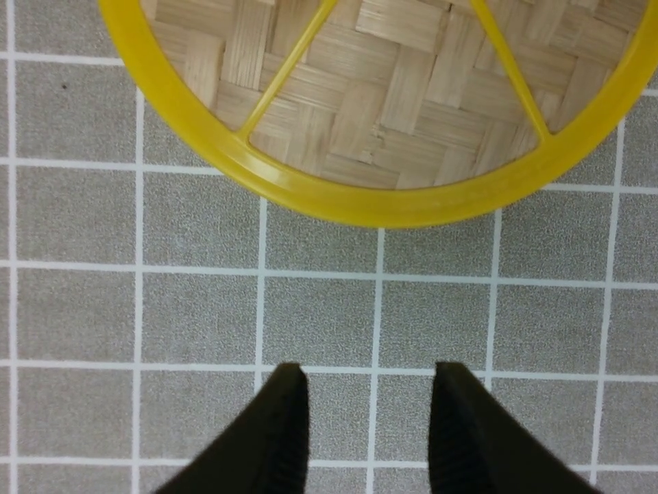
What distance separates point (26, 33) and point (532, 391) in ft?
0.794

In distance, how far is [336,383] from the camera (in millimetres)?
252

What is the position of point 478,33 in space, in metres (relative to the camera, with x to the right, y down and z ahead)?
(0.052, -0.073, 0.213)

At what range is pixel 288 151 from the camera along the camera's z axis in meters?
0.224

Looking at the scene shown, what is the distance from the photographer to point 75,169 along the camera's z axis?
24.3 cm

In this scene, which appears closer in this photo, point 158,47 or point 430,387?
point 158,47

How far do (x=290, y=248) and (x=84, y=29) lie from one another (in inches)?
4.42

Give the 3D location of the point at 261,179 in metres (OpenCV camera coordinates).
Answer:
(-0.024, -0.025, 0.226)

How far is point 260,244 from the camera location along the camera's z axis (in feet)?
0.809

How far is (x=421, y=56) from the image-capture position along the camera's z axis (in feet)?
0.703

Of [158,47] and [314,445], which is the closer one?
[158,47]

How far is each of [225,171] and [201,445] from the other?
0.112m

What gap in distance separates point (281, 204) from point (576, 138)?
0.370ft

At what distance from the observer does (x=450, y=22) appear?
21.1cm

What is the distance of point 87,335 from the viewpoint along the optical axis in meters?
0.248

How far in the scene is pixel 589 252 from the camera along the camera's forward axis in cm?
24.9

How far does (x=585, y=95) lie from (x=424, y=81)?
0.202 feet

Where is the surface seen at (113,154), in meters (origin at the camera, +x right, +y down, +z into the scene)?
(-0.082, -0.035, 0.243)

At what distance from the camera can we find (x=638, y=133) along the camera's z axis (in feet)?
0.807
